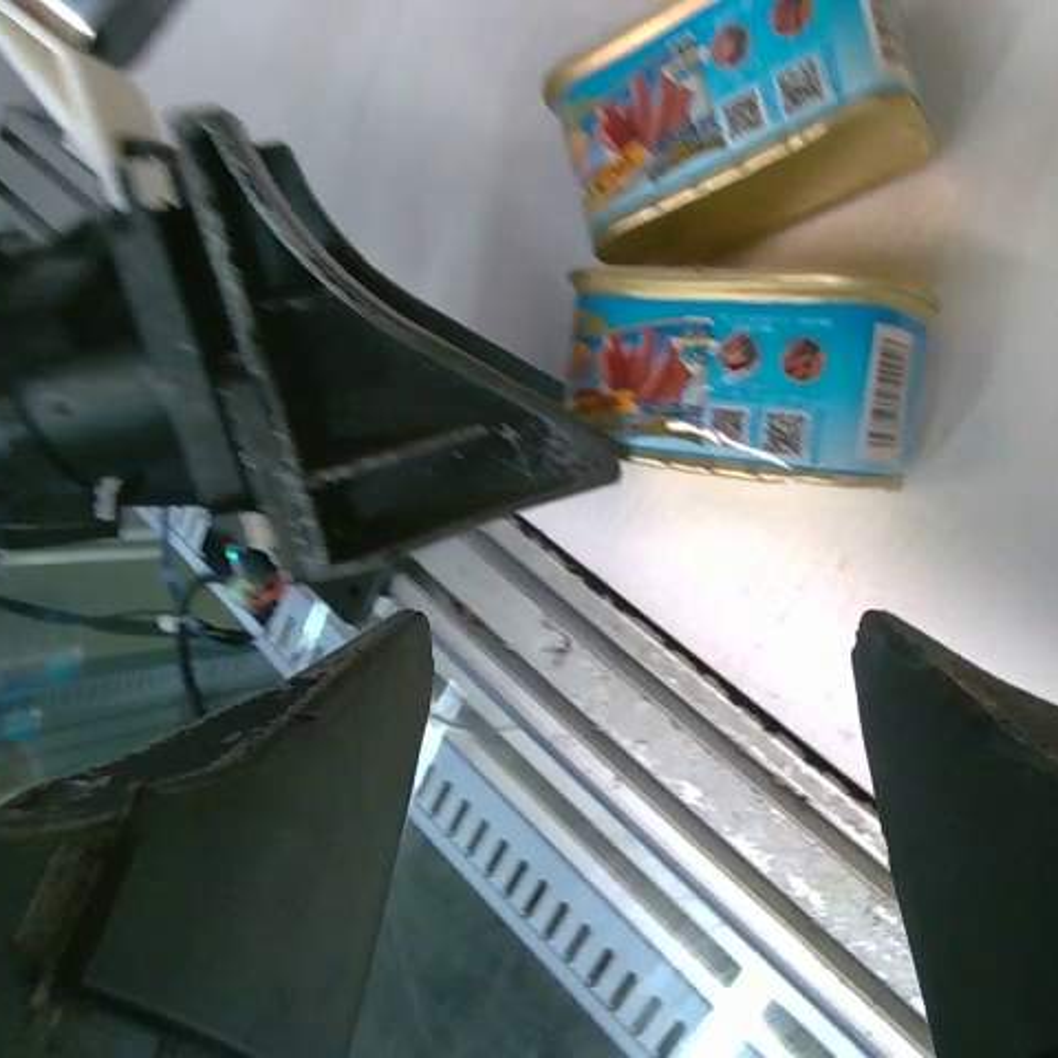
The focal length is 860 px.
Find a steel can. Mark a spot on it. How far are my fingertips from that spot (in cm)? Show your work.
Where the fingertips would meet: at (639, 626), depth ≈ 14.9 cm
Steel can: at (724, 120), depth ≈ 21.6 cm
Ahead = object depth − fingertip depth = 21.6 − 14.9 = 6.7 cm
Right of the fingertips ≈ 2.0 cm
Down from the fingertips ≈ -12.0 cm
Straight-line distance = √(ahead² + right² + down²) = √(6.7² + 2.0² + (-12.0)²) = 13.9 cm
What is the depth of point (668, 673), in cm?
28.5
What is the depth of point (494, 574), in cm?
32.1
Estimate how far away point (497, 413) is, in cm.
21.3
